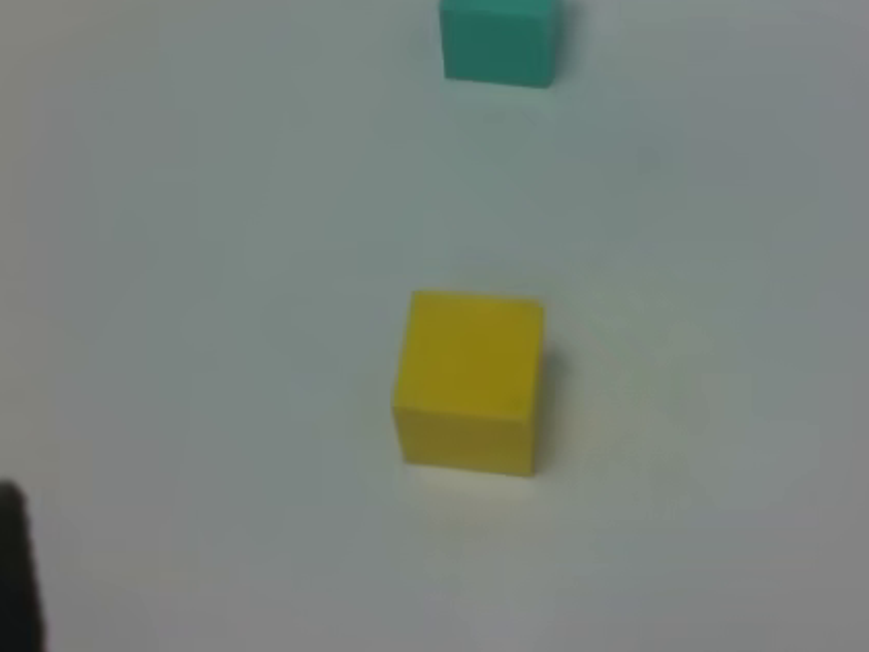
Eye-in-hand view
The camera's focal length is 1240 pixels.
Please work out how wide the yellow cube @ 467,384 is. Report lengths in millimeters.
36
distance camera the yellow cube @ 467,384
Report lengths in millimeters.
320
